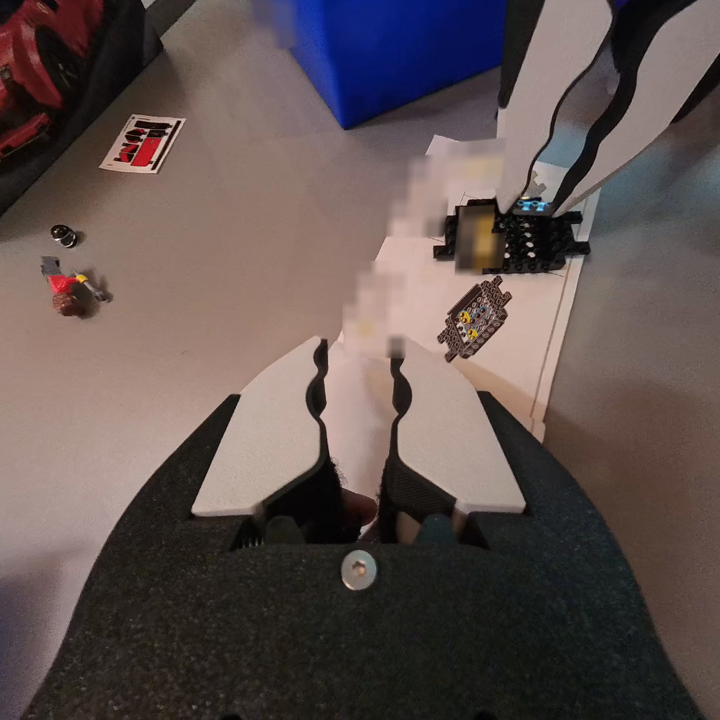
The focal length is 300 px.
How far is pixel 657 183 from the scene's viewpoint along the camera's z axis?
214 millimetres

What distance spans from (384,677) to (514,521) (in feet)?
0.117

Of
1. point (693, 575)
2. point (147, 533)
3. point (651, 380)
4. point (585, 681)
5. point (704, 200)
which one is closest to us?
point (585, 681)

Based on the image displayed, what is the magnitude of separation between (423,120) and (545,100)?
0.148m

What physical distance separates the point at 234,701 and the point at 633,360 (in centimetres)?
22.9

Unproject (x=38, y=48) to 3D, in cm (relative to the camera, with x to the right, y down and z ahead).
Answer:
(-23.9, -23.2, 22.5)

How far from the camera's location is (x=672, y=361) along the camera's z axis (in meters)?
0.175

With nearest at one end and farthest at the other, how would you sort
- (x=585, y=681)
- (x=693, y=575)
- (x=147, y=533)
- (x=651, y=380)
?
1. (x=585, y=681)
2. (x=147, y=533)
3. (x=693, y=575)
4. (x=651, y=380)

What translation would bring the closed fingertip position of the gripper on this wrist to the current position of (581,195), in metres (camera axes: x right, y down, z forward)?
(0.119, -0.080, 0.018)

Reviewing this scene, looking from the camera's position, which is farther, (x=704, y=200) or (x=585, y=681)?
(x=704, y=200)

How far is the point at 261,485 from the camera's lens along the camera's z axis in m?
0.068

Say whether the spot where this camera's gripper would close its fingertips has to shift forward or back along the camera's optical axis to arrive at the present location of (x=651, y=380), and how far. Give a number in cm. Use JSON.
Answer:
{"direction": "forward", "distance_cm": 2.9}

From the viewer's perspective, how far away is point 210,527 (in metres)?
0.060

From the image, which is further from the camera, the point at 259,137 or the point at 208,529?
the point at 259,137

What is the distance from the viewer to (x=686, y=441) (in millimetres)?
162

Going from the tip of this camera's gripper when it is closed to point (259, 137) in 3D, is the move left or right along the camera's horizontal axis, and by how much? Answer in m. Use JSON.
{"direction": "left", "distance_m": 0.085}

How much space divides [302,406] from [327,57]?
0.799 feet

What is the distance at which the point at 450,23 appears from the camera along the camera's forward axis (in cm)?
21.4

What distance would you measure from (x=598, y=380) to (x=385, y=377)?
0.403 feet

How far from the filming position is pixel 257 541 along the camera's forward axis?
0.216 ft

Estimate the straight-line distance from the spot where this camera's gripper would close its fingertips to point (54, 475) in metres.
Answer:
0.198

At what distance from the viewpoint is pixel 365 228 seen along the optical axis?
0.720 ft

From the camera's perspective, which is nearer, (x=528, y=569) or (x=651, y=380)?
(x=528, y=569)

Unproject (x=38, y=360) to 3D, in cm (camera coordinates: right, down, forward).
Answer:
(-21.5, 0.0, 20.2)

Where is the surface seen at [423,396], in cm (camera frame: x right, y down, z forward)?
(1.9, 1.1, 9.2)

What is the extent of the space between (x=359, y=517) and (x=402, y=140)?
0.277 meters

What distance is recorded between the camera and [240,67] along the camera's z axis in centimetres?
28.7
